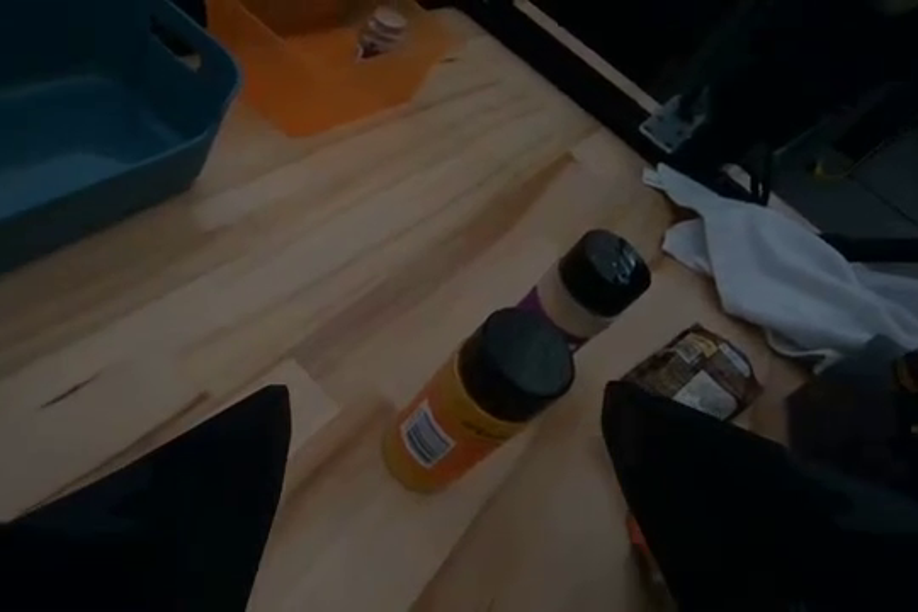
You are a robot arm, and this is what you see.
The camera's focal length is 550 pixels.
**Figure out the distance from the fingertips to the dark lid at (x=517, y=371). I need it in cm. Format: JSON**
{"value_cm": 12.2}

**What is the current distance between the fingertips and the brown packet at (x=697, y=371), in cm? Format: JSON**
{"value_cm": 40.5}

